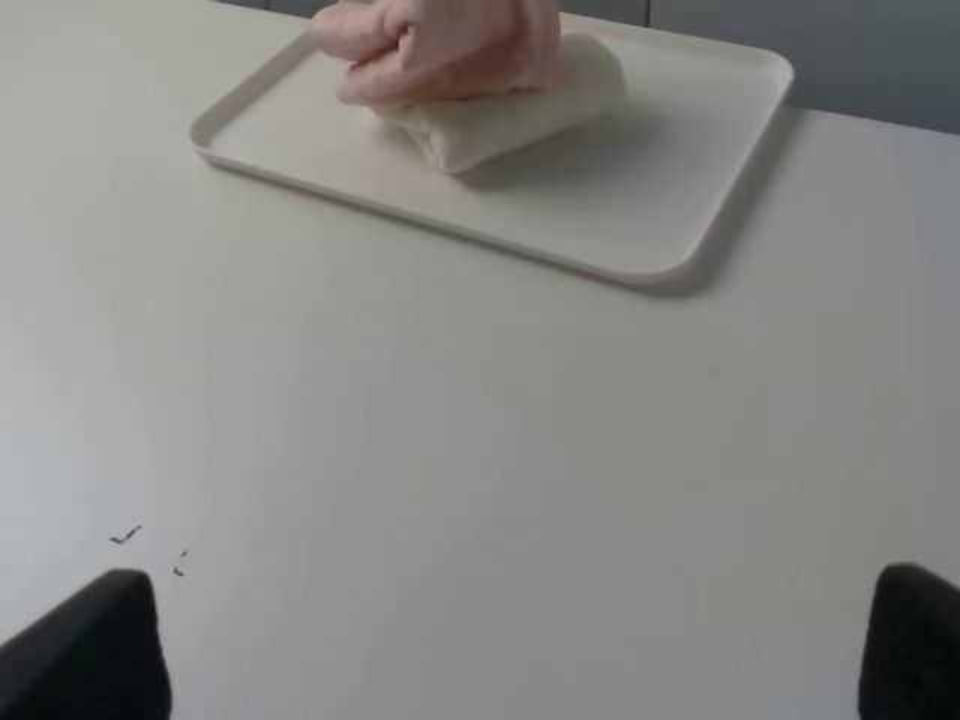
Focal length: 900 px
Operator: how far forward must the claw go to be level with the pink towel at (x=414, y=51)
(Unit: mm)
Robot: Something like 425 millimetres.
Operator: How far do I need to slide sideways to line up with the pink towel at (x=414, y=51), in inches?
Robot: Should be 1.5 inches to the left.
